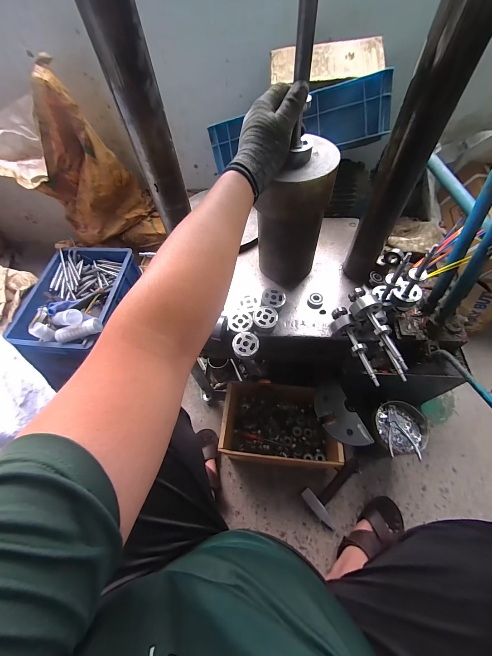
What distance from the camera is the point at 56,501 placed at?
0.15 meters

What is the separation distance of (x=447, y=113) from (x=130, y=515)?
1.861ft

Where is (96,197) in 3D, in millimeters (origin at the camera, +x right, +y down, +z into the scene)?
(-535, -467, 929)

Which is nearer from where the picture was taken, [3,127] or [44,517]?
[44,517]

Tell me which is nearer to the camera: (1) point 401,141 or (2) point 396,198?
(1) point 401,141

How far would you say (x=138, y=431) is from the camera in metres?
0.20

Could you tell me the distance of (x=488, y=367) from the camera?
3.121 feet

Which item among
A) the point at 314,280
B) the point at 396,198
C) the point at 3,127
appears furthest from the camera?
the point at 3,127

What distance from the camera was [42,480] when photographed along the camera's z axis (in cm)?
14.9

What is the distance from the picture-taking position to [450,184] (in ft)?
1.92

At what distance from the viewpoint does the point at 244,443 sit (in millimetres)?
806

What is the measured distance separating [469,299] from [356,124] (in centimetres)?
71.4

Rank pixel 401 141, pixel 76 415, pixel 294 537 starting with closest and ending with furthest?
pixel 76 415, pixel 401 141, pixel 294 537

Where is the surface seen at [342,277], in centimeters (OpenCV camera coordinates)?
(22.8, -12.1, 61.6)

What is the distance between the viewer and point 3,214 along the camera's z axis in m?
1.23

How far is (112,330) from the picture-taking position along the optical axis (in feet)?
0.70

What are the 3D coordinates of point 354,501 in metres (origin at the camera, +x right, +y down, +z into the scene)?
(0.318, 0.507, 0.761)

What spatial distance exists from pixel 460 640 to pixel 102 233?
1.31 meters

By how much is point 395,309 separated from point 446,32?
0.49 m

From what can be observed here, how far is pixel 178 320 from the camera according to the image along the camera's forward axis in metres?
0.23

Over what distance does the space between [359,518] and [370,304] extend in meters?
0.66

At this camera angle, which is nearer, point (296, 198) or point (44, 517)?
point (44, 517)

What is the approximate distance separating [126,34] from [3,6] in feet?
2.78
